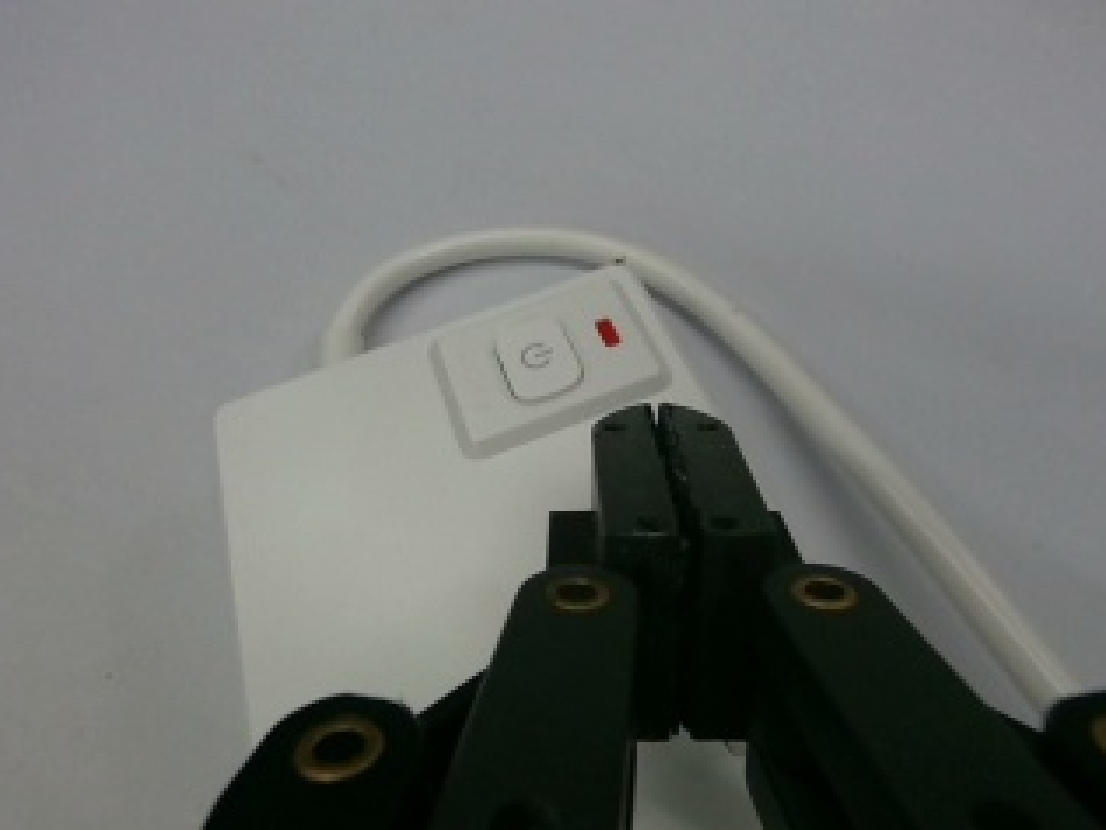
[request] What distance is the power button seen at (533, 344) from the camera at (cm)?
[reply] 13.9cm.
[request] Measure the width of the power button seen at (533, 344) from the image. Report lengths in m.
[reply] 0.013m.
